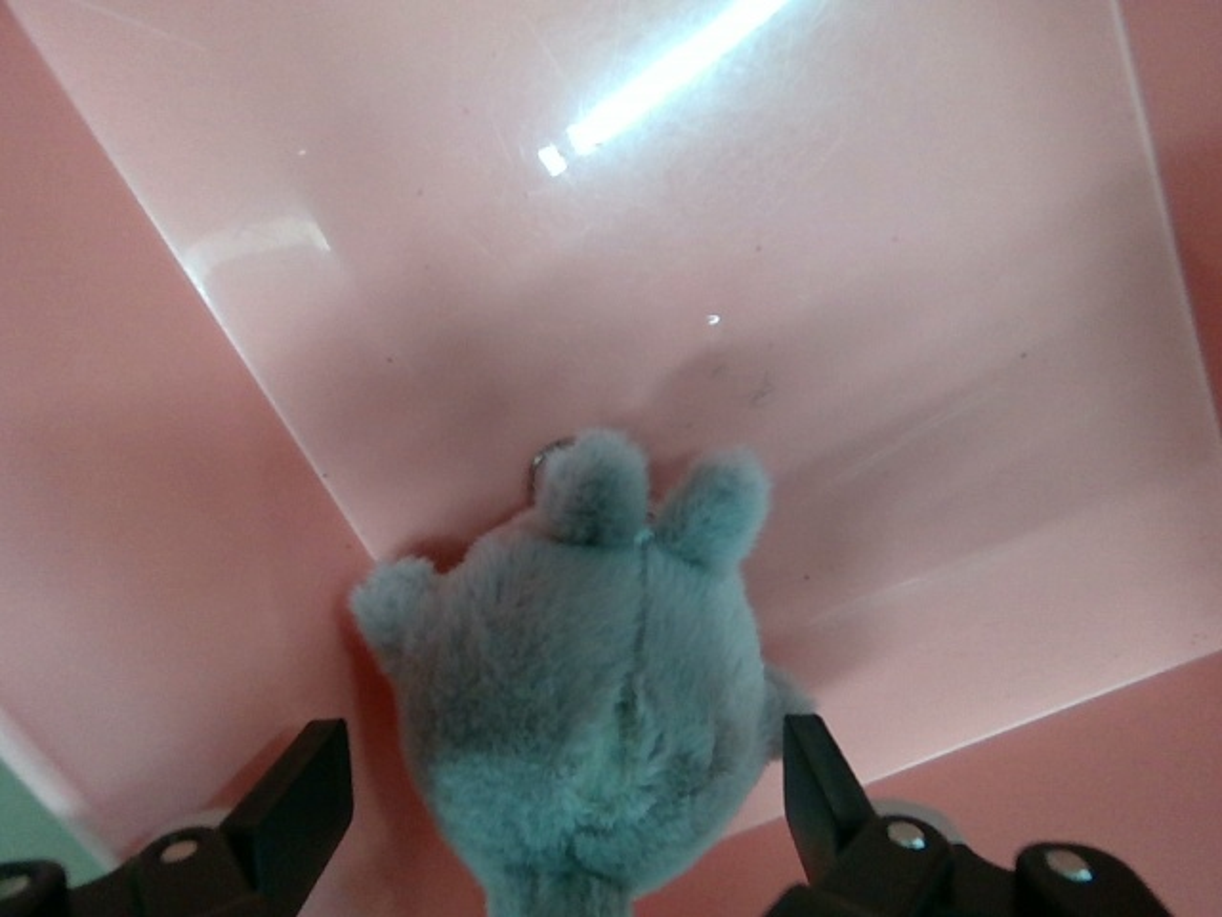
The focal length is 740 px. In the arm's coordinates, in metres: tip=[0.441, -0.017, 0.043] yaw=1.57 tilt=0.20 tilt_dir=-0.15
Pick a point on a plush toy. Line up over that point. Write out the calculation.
Plush toy: at (592, 702)
Spot straight below the gripper: (567, 730)
Error right in the image ≈ 0.007 m
Error up in the image ≈ 0.015 m
Image right, in the arm's axes = (cos(yaw), sin(yaw)) = (cos(1.57), sin(1.57)) = (0.001, 1.000)
Image up, in the arm's axes = (-sin(yaw), cos(yaw)) = (-1.000, 0.001)
Move = error right * image right + error up * image up = 0.007 * (0.001, 1.000) + 0.015 * (-1.000, 0.001) = (-0.015, 0.007) m
Goal = tip + move = (0.441, -0.017) + (-0.015, 0.007) = (0.426, -0.010) m
Length of the move = sqrt((-0.015)^2 + 0.007^2) = 0.017 m
Already lined up (within 0.02 m)? 0.017 < 0.02, so yes
